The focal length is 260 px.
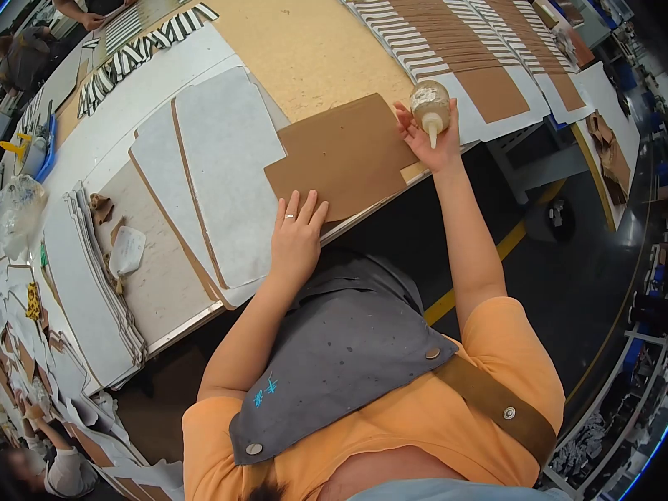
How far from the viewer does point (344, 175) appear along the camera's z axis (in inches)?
16.18

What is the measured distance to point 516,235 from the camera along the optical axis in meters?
1.129

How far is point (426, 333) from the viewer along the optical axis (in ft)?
0.792

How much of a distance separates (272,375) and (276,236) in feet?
0.654

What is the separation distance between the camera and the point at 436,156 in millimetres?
356

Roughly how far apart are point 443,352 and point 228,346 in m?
0.273

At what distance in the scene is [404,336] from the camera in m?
0.244

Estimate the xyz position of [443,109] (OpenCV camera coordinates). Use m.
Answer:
(0.161, -0.200, 0.306)

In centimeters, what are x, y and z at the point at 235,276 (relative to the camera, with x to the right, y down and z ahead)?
(-15.9, 4.3, 39.8)

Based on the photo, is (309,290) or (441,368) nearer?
(441,368)

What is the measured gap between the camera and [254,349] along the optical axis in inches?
12.35

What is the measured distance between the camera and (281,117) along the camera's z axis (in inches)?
16.20

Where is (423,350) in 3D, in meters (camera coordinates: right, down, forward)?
(0.087, 0.097, 0.226)

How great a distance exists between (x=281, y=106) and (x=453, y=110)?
0.983 ft

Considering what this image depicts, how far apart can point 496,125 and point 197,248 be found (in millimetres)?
646

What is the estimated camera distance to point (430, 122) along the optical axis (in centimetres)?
30.9

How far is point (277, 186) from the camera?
409 mm

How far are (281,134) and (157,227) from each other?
0.291 m

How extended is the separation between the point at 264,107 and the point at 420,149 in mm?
285
